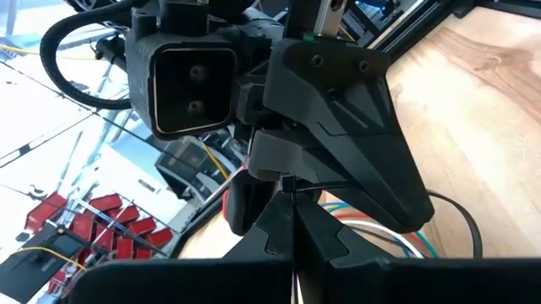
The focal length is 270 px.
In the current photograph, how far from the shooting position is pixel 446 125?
0.225m

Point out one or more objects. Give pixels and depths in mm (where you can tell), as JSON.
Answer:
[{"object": "ziptie", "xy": [291, 187], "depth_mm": 103}, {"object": "wires", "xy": [397, 242]}]

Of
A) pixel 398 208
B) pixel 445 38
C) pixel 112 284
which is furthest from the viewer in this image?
pixel 445 38

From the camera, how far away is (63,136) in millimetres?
3308

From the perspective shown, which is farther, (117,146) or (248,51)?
(117,146)

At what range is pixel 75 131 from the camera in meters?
3.391

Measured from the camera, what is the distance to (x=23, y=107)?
301.2 centimetres

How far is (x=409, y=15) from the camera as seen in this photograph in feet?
1.376

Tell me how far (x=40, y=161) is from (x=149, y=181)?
119.7 cm

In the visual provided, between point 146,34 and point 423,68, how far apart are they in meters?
0.310

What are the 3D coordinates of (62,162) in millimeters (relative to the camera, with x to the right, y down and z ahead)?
(-2530, 95, 3264)

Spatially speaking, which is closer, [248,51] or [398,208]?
[398,208]

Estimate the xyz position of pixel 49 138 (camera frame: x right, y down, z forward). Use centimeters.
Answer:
(-263.5, -19.6, 319.1)

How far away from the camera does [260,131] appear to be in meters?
0.138

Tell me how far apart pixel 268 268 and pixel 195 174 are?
7.409ft

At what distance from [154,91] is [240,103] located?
0.042 metres

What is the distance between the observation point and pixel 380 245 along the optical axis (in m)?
0.199

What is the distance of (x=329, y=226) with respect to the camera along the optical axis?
73mm
